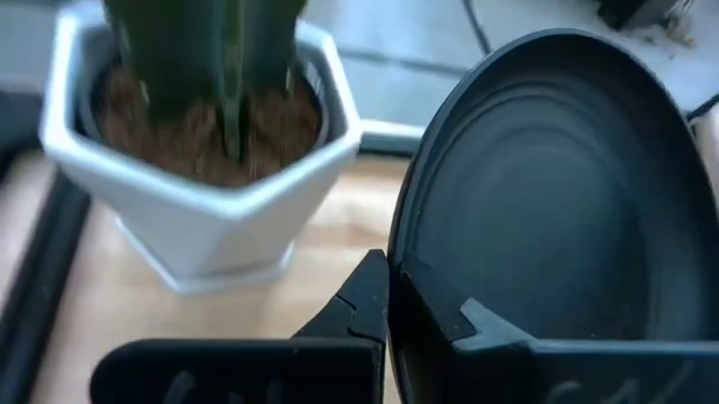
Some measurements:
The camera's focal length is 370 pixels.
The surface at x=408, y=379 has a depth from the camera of 8.5 cm.
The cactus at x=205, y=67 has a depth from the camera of 14.6 cm.
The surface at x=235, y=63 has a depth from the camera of 15.2 cm.
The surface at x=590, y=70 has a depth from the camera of 14.3 cm.
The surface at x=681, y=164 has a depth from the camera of 15.9 cm.
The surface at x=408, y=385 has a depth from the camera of 8.5 cm.
